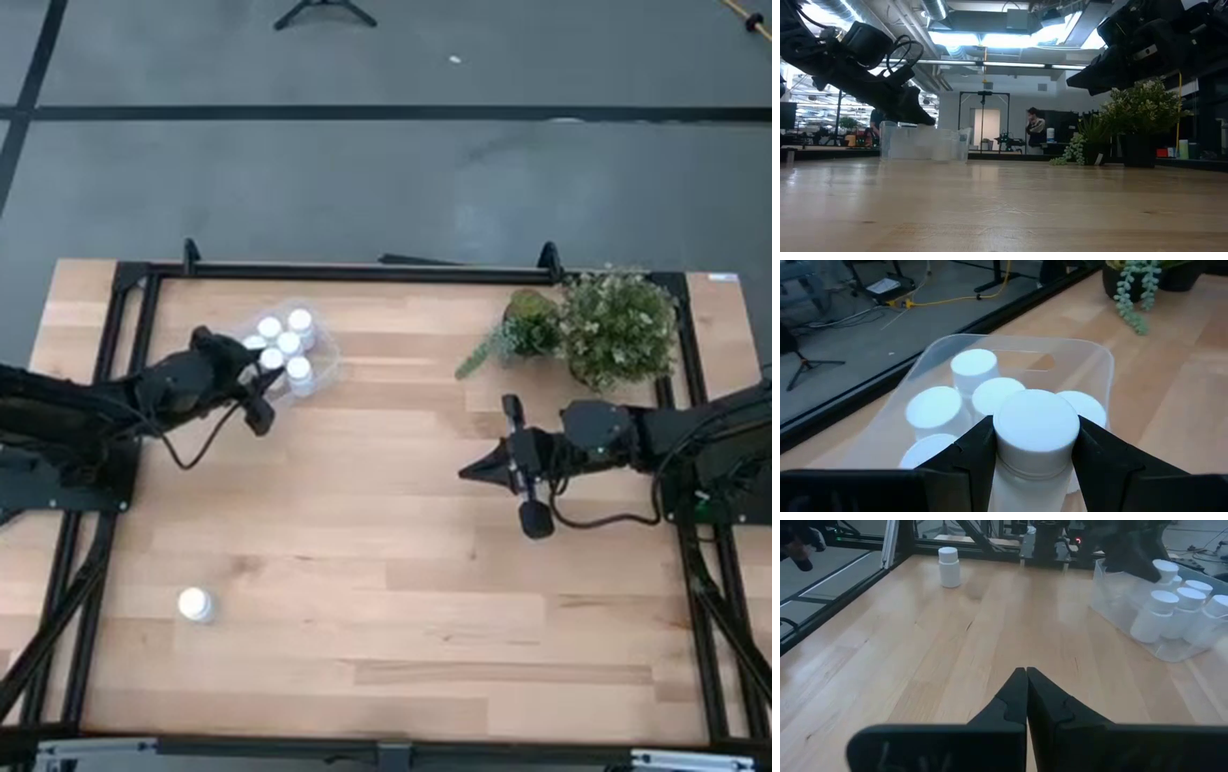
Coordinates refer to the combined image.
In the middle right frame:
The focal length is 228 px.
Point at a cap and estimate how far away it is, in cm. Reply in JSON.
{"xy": [1033, 465], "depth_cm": 8.7}
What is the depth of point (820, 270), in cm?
269.0
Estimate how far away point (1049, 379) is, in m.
0.26
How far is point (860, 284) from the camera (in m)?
2.75
